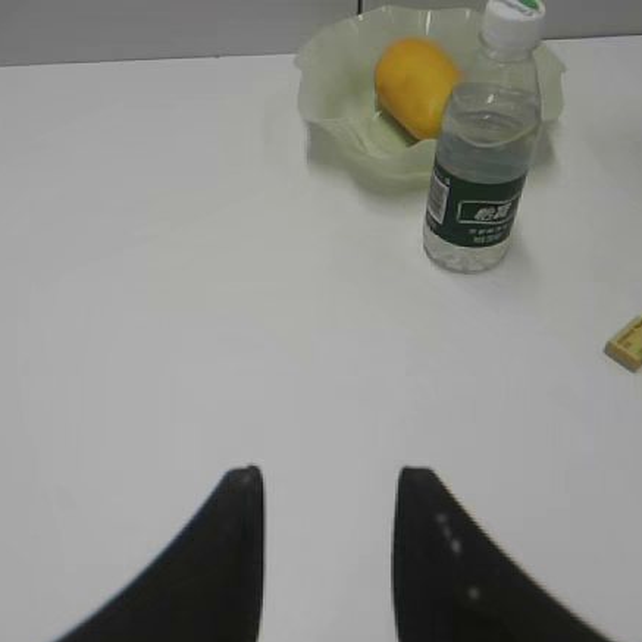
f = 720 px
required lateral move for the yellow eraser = Right
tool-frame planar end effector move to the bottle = Right: 9.7 centimeters, then up: 3.1 centimeters
